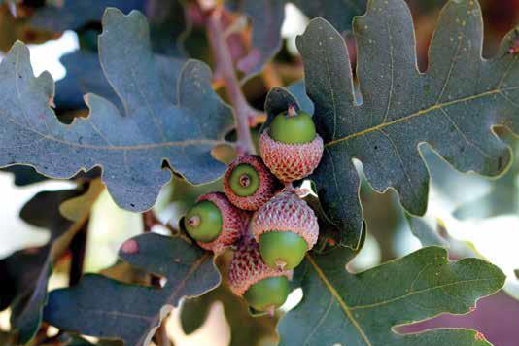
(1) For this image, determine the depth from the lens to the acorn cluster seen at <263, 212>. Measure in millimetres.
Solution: 270 millimetres
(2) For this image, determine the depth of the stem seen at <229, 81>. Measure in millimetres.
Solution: 328 millimetres
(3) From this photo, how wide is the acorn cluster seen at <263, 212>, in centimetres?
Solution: 2.7 centimetres
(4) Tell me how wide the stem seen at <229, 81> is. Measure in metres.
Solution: 0.004 metres
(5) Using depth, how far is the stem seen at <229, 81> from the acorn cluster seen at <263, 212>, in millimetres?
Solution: 67 millimetres
